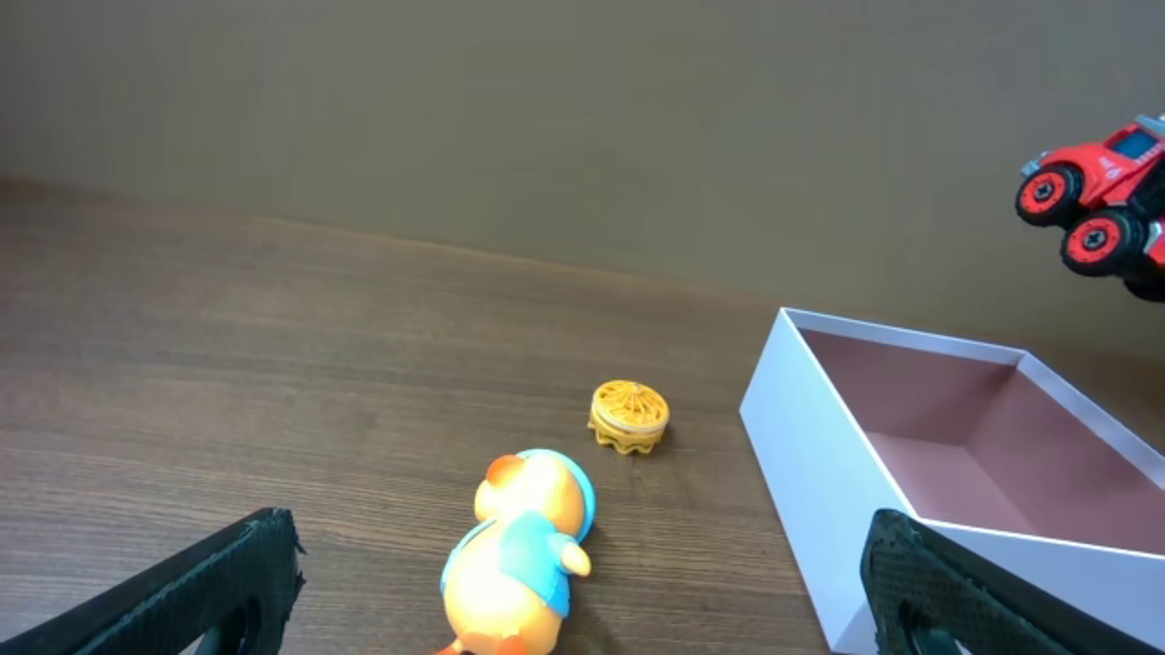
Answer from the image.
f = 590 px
Carrying the red toy fire truck to the yellow spoked wheel toy means a horizontal move to the left in the frame.
the on-screen vertical direction for getting the yellow spoked wheel toy to the red toy fire truck is up
